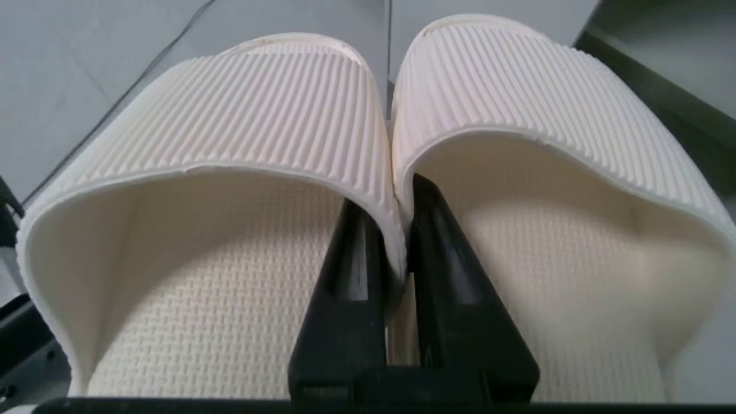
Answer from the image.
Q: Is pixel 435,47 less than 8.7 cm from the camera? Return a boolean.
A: False
